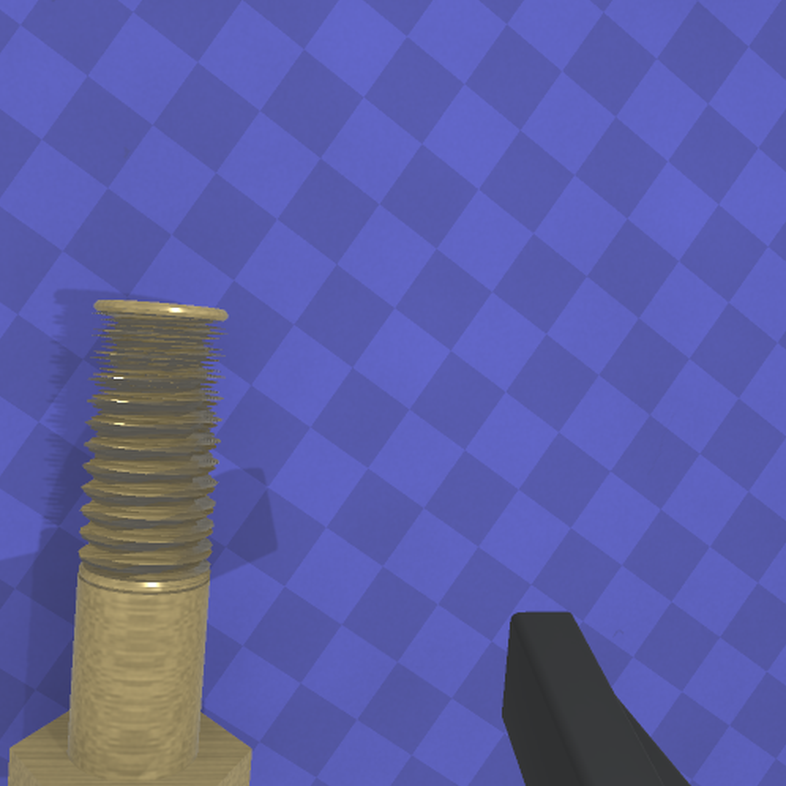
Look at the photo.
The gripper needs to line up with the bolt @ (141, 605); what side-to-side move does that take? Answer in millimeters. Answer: left by 12 mm
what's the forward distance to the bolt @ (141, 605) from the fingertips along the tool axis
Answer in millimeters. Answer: 24 mm
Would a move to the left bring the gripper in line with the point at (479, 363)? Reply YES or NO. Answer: NO
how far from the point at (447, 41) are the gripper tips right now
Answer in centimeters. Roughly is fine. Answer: 11 cm
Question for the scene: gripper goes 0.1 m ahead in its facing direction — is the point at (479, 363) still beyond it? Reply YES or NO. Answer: NO
